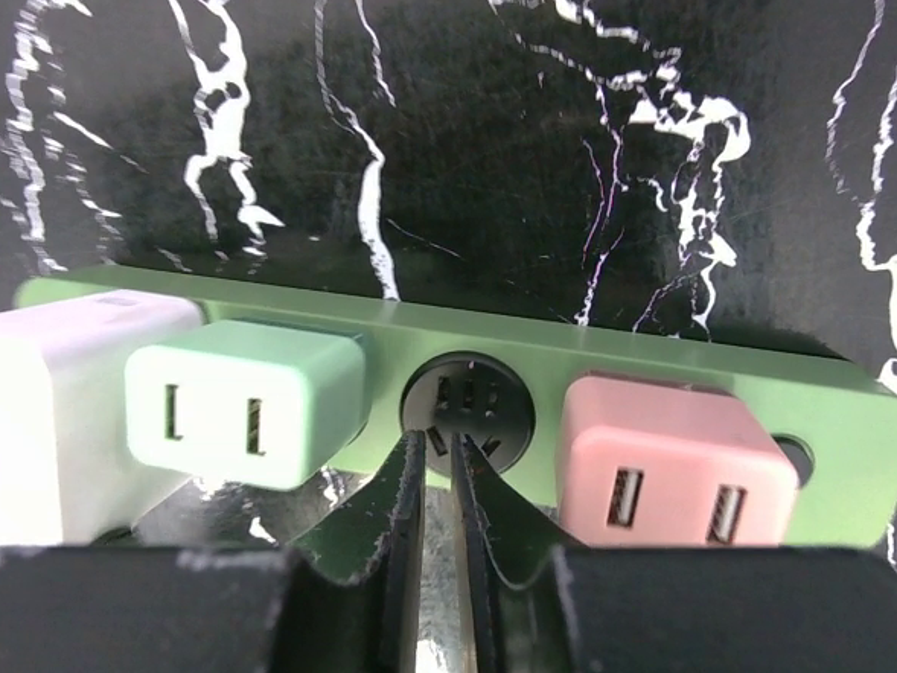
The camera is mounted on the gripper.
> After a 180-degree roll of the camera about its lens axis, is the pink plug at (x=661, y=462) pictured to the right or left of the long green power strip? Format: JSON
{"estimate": "right"}
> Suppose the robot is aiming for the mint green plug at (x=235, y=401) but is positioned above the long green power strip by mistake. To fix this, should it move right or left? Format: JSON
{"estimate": "left"}
